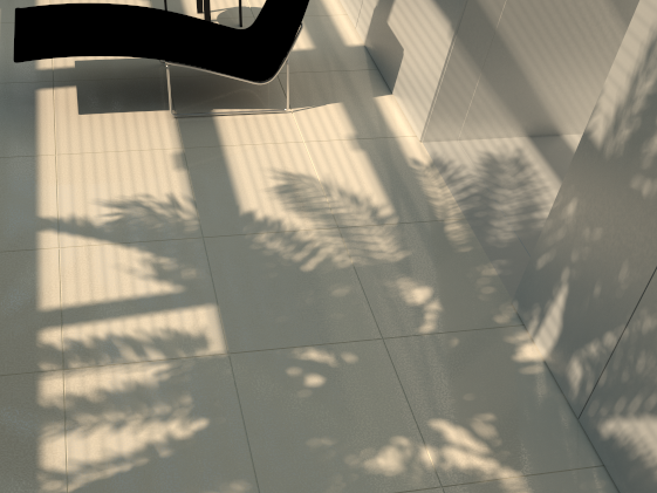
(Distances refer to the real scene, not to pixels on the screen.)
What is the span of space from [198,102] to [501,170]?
2.27 meters

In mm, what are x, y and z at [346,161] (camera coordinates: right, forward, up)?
(125, 7133, 554)

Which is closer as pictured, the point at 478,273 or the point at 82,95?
the point at 478,273

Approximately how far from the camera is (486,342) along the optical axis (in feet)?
17.9

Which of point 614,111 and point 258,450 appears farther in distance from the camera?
point 614,111

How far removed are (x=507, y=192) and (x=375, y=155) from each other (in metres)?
0.96

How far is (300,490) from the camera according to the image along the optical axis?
4.48 meters

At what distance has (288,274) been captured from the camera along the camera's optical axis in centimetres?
595

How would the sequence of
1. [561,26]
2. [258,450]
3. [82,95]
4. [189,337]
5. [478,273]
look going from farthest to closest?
[82,95] → [561,26] → [478,273] → [189,337] → [258,450]

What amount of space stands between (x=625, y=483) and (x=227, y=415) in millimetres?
1905

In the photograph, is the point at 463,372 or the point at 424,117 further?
the point at 424,117

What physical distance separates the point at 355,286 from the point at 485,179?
62.2 inches

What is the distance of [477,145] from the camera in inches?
292

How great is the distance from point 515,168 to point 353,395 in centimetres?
271

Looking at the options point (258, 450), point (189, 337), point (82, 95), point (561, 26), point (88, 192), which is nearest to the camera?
point (258, 450)

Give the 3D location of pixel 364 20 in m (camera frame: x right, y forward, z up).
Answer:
(0.31, 8.88, 1.80)

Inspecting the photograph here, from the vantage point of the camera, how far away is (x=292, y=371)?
520 centimetres

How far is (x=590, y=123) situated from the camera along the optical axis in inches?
206

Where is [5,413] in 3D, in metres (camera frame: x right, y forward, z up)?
(-1.53, 4.86, -0.79)

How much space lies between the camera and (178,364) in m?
5.22

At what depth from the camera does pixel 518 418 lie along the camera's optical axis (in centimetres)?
494

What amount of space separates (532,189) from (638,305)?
2.40 metres

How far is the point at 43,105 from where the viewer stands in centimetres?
763
